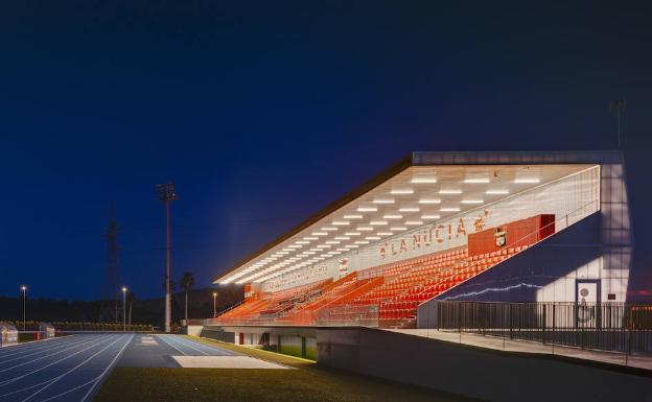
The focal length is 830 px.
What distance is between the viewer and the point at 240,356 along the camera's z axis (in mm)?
36000

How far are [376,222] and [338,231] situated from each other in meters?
4.16

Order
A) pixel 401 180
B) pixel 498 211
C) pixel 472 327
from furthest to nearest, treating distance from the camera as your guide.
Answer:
pixel 498 211
pixel 401 180
pixel 472 327

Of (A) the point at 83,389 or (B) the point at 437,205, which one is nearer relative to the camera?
(A) the point at 83,389

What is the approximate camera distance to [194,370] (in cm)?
2611

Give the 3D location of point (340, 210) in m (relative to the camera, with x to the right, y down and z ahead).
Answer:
(0.67, 0.44, 39.03)

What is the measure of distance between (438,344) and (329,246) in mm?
39604

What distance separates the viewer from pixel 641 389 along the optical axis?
1237 centimetres

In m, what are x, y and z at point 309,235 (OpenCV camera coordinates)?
(-0.99, 2.11, 50.50)

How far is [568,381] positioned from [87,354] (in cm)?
2839

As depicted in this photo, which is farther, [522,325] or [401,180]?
[401,180]

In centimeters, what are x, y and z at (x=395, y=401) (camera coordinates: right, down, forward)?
(144, 414, 1708)

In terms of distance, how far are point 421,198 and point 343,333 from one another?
32.7ft

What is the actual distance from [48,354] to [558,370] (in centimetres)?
2899

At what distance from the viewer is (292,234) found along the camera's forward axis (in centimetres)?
5006

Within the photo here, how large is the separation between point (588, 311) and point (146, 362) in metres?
17.4

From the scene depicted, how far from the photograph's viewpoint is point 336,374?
1005 inches

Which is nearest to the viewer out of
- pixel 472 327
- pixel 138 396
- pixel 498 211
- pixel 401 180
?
pixel 138 396

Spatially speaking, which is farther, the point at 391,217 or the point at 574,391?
the point at 391,217

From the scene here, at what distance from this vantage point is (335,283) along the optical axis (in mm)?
63812

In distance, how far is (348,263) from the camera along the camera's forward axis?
6425cm

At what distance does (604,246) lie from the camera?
27.6m

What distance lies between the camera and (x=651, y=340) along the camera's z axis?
1761 centimetres
